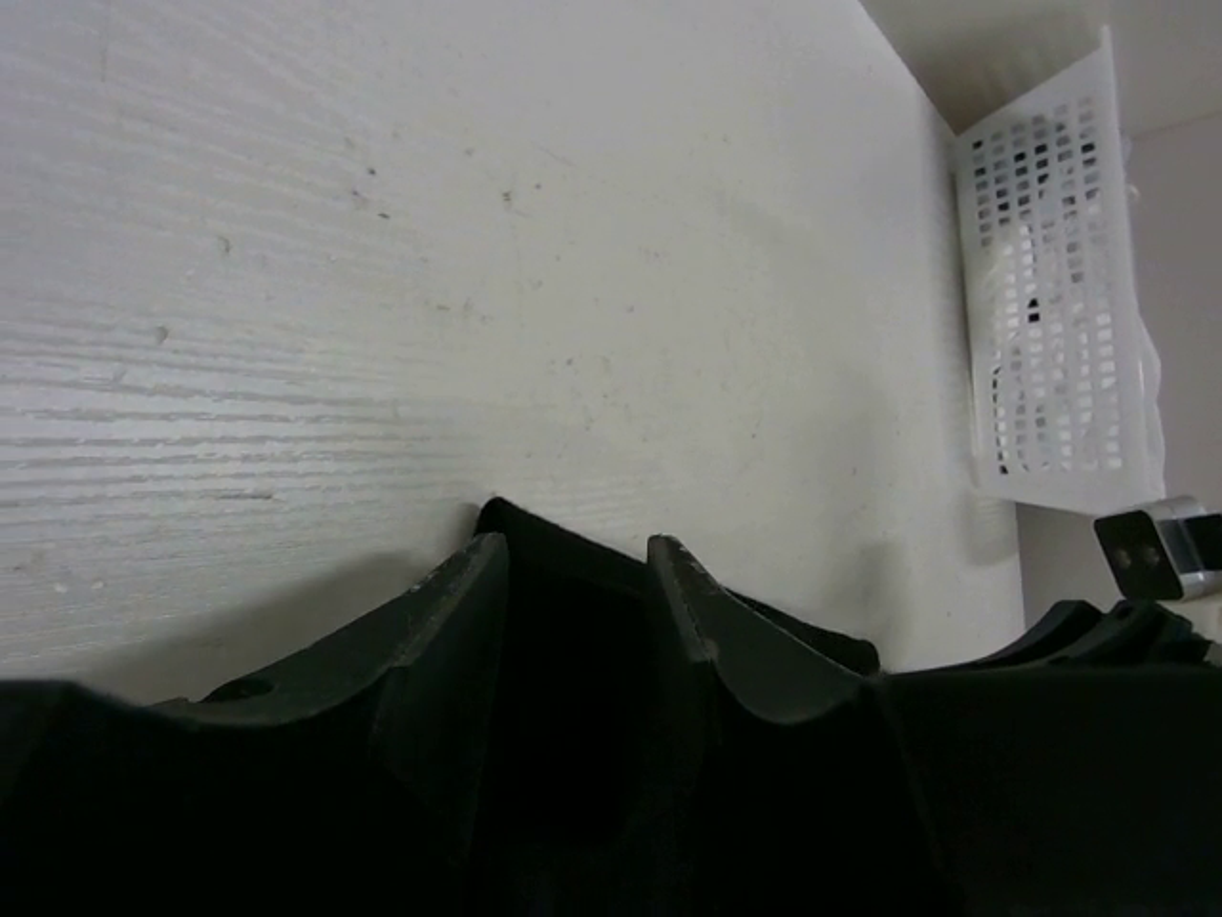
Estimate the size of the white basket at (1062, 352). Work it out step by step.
Physical size ≈ 29.4 cm
Edge pixels: (1045, 83), (1073, 508)
Apparent size = √((1073 − 1045)² + (508 − 83)²) = 426 px
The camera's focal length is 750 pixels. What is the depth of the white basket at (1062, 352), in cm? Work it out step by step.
Distance = focal length × physical size ÷ apparent size = 750 × 29.4 ÷ 426 = 51.8 cm
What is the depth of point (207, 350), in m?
0.12
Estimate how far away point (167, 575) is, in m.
0.12
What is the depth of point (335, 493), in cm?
14.2
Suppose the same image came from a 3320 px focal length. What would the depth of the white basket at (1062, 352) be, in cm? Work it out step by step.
Distance = focal length × physical size ÷ apparent size = 3320 × 29.4 ÷ 426 = 229.1 cm
